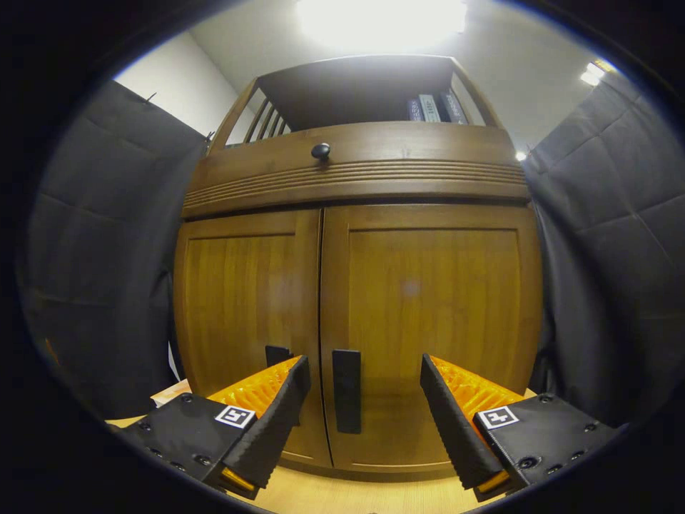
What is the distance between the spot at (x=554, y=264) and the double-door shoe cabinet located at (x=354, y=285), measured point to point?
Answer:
0.948 metres
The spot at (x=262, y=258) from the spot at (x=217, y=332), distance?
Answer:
0.151 metres
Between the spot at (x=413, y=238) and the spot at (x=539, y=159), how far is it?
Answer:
1.122 metres
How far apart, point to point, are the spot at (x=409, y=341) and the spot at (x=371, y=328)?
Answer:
0.047 metres
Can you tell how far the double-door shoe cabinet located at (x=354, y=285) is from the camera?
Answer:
0.259 metres
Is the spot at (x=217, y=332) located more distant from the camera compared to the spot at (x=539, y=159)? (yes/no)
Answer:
no
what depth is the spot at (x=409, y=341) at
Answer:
0.235 metres
